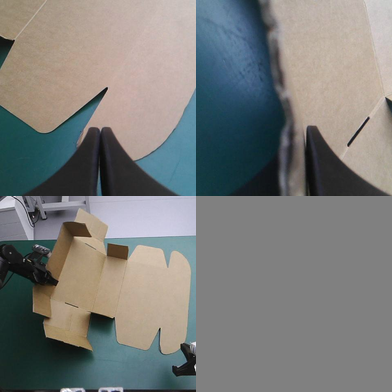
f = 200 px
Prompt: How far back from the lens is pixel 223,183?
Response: About 0.268 metres.

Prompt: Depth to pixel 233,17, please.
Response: Maybe 0.258 metres.

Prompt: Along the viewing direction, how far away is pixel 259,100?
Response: Maybe 0.269 metres.

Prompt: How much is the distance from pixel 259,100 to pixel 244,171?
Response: The distance is about 0.094 metres.

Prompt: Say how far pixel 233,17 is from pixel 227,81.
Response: I get 0.082 metres.

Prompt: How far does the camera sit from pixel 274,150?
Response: Somewhere near 0.275 metres.

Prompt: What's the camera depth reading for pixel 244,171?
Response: 0.271 metres or so.

